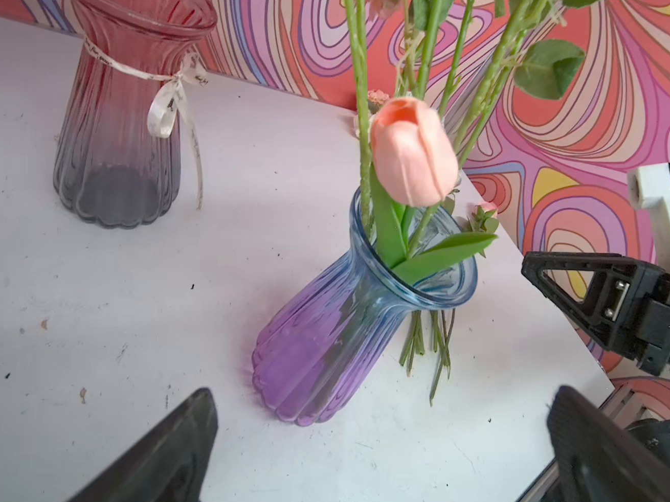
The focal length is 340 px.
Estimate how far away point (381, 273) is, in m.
0.192
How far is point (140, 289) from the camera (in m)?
0.325
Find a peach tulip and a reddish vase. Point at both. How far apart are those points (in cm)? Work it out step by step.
Peach tulip: pixel (416, 164), depth ~ 12.9 cm
Reddish vase: pixel (163, 28), depth ~ 23.4 cm
Offset across the image ~ 19.1 cm
Depth offset = 23.4 - 12.9 = 10.5 cm
Distance = sqrt(offset across the image**2 + depth offset**2) = sqrt(19.1**2 + 10.5**2) = 21.8 cm
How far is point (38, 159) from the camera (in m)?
0.349
